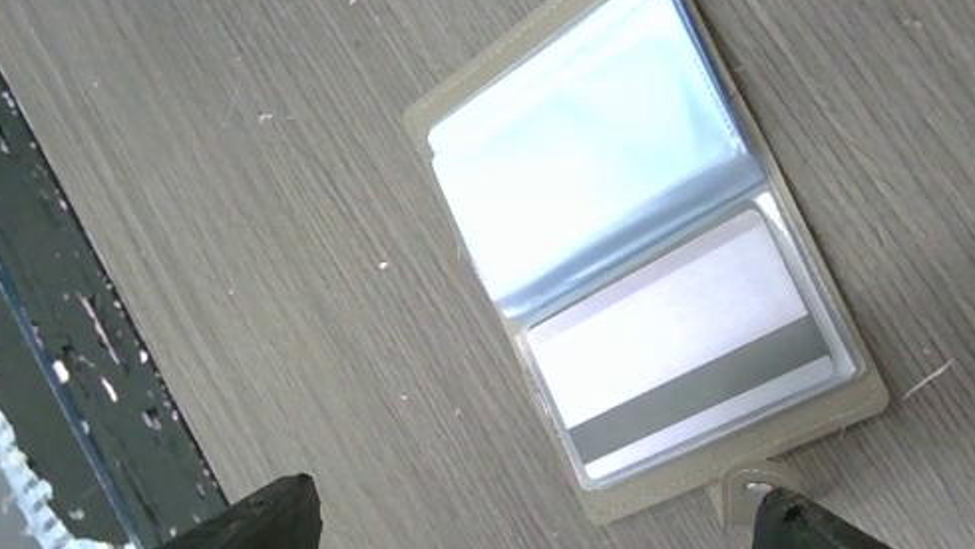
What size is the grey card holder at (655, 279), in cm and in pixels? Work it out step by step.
Actual span ≈ 15.8 cm
Edges: (526, 19), (743, 465)
Span in pixels = √((743 − 526)² + (465 − 19)²) = 496 px
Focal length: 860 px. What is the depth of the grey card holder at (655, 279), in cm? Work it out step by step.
Distance from the camera = focal length × actual span / span in pixels = 860 × 15.8 / 496 = 27.4 cm
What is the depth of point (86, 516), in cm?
40.8
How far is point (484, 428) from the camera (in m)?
0.310
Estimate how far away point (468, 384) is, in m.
0.310
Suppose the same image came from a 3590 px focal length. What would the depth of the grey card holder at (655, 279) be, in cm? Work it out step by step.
Distance from the camera = focal length × actual span / span in pixels = 3590 × 15.8 / 496 = 114.4 cm
